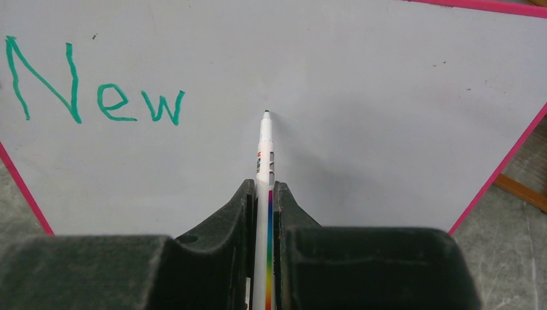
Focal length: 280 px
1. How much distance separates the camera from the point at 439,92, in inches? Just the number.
8.2
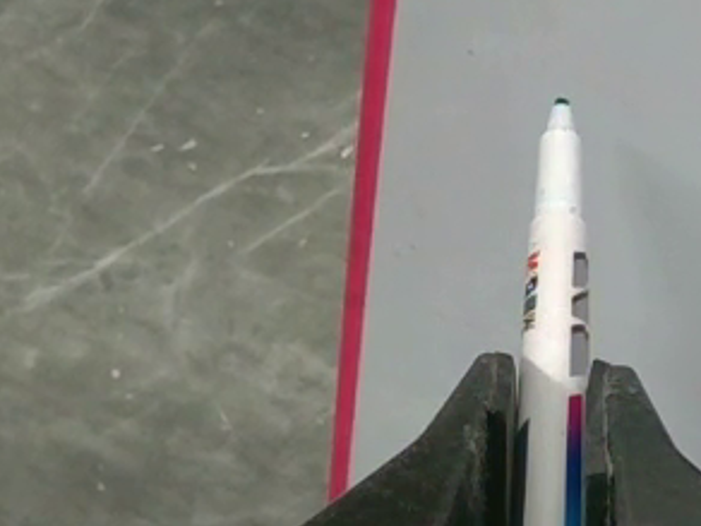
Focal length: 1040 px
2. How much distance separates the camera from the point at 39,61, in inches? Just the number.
19.8
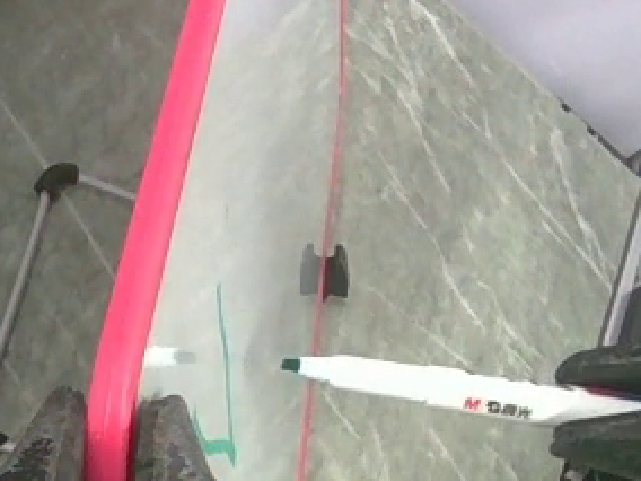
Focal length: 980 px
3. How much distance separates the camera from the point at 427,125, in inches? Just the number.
27.3
